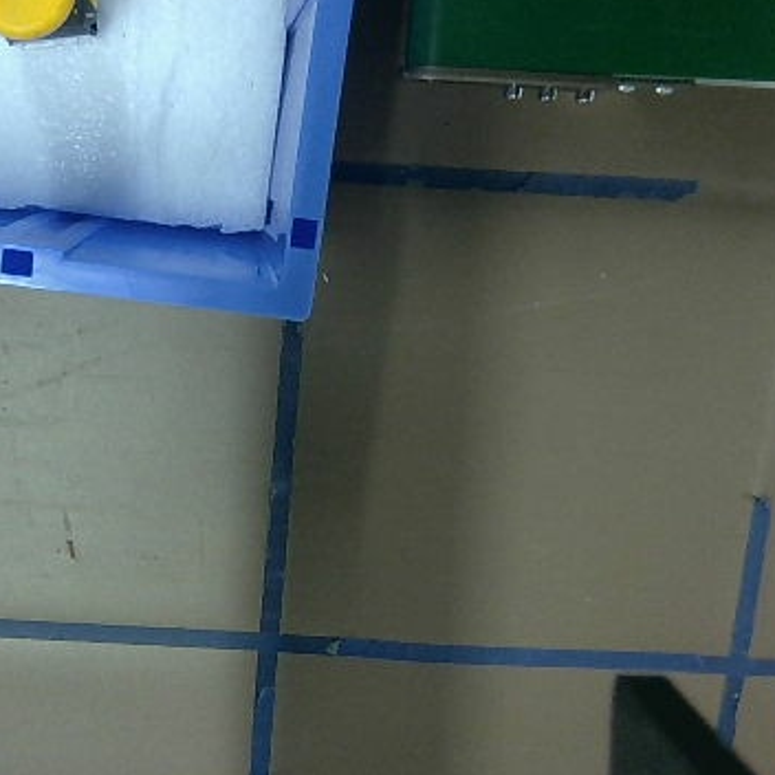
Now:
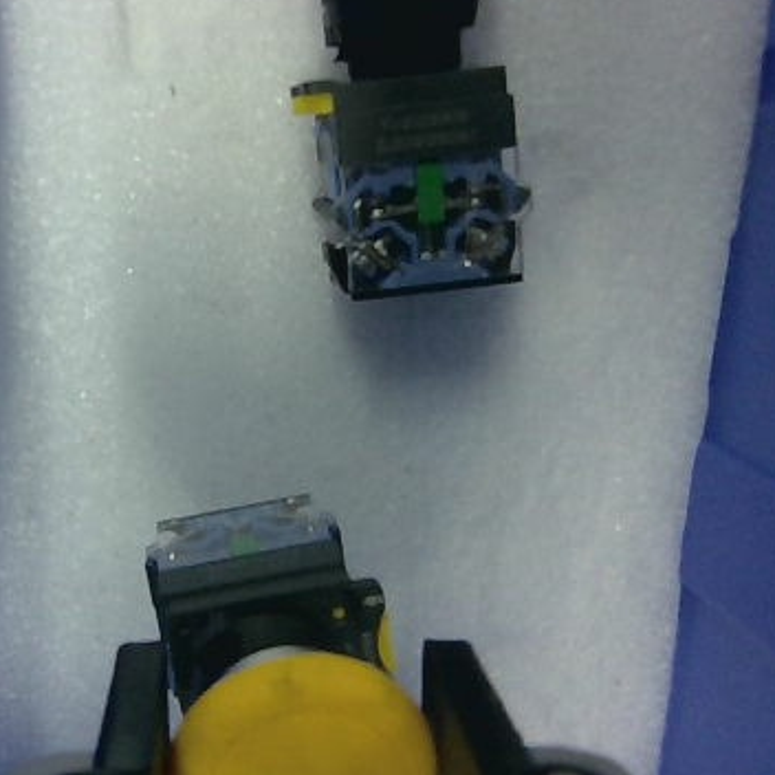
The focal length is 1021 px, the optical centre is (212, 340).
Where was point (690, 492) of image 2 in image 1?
out of view
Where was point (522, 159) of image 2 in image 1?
out of view
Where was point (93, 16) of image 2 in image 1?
out of view
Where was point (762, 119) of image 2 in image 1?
out of view
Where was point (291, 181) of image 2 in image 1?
out of view
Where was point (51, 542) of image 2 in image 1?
out of view
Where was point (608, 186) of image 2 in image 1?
out of view
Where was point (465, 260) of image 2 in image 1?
out of view
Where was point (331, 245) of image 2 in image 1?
out of view
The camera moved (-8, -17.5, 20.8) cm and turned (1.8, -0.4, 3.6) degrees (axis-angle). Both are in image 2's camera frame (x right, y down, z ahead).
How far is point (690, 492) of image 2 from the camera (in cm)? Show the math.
Same point in image 1: out of view, so can't triangulate
Depth by eye ≈ 22.6 cm
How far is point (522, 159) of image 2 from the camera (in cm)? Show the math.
Same point in image 1: out of view, so can't triangulate
Depth by eye ≈ 21.4 cm
